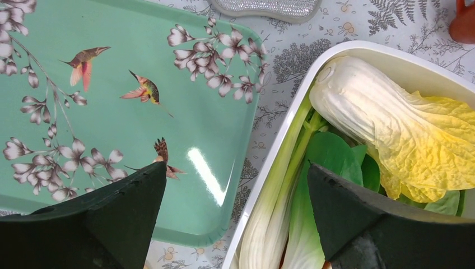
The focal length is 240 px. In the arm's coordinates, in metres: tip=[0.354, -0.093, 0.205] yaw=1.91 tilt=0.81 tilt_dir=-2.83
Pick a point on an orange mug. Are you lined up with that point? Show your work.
Orange mug: pixel (462, 24)
Spot straight below the gripper: (232, 142)
Gap right in the image ~ 0.300 m
Gap up in the image ~ 0.157 m
Image right, in the arm's axes = (cos(yaw), sin(yaw)) = (cos(1.91), sin(1.91)) = (-0.333, 0.943)
Image up, in the arm's axes = (-sin(yaw), cos(yaw)) = (-0.943, -0.333)
Move = gap right * image right + gap up * image up = 0.300 * (-0.333, 0.943) + 0.157 * (-0.943, -0.333) = (-0.248, 0.231) m
Goal = tip + move = (0.354, -0.093) + (-0.248, 0.231) = (0.106, 0.138) m
Length of the move = sqrt((-0.248)**2 + 0.231**2) = 0.339 m
Lined up (within 0.02 m)? 0.339 >= 0.02, so no
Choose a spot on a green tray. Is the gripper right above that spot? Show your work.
Green tray: pixel (78, 134)
Spot straight below the gripper: (232, 142)
Gap right in the image ~ -0.211 m
Gap up in the image ~ 0.012 m
Image right, in the arm's axes = (cos(yaw), sin(yaw)) = (cos(1.91), sin(1.91)) = (-0.333, 0.943)
Image up, in the arm's axes = (-sin(yaw), cos(yaw)) = (-0.943, -0.333)
Move = gap right * image right + gap up * image up = -0.211 * (-0.333, 0.943) + 0.012 * (-0.943, -0.333) = (0.059, -0.203) m
Goal = tip + move = (0.354, -0.093) + (0.059, -0.203) = (0.413, -0.296) m
Length of the move = sqrt(0.059**2 + (-0.203)**2) = 0.211 m
Lined up (within 0.02 m)? 0.211 >= 0.02, so no
